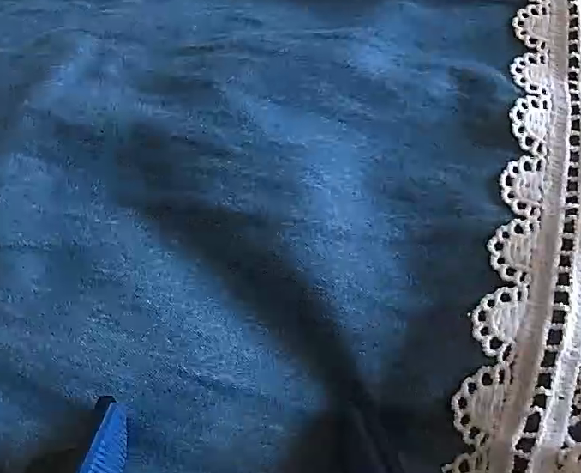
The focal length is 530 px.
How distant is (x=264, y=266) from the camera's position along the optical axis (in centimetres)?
12.0

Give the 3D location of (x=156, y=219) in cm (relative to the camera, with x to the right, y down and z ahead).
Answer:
(-3.3, -0.5, 12.8)

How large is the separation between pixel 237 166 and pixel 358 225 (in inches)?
1.33

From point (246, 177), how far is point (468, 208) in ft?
0.183

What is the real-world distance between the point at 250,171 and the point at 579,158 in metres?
0.087

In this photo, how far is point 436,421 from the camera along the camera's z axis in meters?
0.101

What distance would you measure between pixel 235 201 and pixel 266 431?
0.180ft

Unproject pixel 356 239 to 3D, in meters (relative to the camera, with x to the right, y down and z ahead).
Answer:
(0.015, 0.001, 0.122)

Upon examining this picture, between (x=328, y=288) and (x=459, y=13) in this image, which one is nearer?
(x=328, y=288)

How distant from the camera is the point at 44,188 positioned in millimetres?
137

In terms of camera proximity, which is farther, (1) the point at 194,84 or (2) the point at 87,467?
(1) the point at 194,84

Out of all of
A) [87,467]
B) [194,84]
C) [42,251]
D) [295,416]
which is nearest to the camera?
[87,467]

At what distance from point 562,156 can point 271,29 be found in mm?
99

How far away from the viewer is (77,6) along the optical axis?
0.640ft

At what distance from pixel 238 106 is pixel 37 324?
7.9 cm

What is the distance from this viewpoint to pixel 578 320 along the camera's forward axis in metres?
0.105

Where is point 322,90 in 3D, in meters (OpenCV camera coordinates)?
(0.010, -0.041, 0.146)

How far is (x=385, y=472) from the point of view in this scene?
86 mm

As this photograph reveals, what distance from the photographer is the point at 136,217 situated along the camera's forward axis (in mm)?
129

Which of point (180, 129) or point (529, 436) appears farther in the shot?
point (180, 129)

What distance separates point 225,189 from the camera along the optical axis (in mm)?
130

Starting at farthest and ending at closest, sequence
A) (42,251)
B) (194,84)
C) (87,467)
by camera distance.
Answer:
1. (194,84)
2. (42,251)
3. (87,467)

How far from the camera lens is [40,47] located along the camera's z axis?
0.175 m
